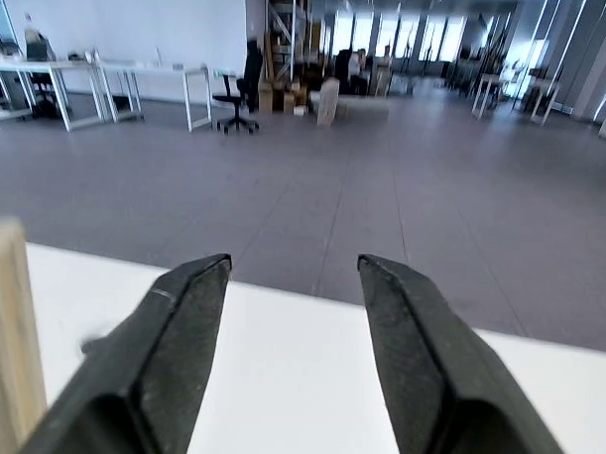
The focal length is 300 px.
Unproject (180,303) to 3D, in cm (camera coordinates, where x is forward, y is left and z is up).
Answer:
(6.5, 2.7, -1.7)

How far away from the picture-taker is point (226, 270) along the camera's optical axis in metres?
0.094

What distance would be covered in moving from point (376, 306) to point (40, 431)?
73 mm

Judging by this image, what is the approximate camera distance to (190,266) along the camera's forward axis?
0.264 ft

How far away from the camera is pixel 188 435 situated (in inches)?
2.69

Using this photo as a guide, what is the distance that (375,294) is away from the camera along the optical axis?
8.4 centimetres

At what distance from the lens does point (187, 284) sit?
0.232 ft

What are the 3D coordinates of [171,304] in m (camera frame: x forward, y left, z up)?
(0.063, 0.028, -0.017)

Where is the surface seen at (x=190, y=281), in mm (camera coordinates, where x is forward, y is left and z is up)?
(72, 27, -13)

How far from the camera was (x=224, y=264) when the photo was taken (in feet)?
0.306

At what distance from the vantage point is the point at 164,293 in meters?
0.067

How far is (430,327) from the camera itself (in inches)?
2.35

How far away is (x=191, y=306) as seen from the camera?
6.9 cm
